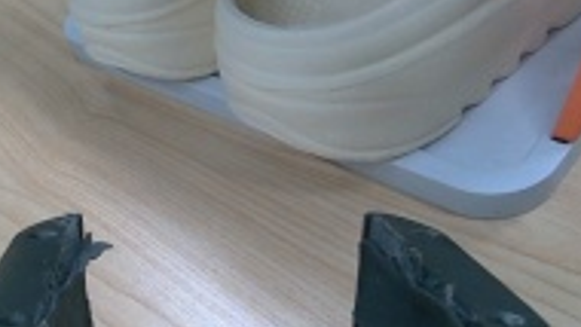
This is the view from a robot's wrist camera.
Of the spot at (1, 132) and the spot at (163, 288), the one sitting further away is the spot at (1, 132).
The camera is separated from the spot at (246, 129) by 0.27 metres.
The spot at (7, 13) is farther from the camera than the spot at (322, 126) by 0.16 metres.
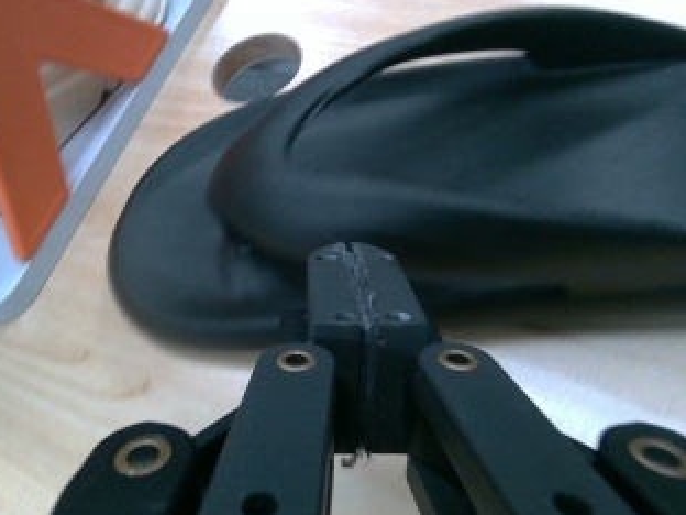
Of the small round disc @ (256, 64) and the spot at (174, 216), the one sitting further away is the small round disc @ (256, 64).
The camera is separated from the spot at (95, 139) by 0.23 metres.
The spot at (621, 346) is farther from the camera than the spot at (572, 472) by 0.10 metres.
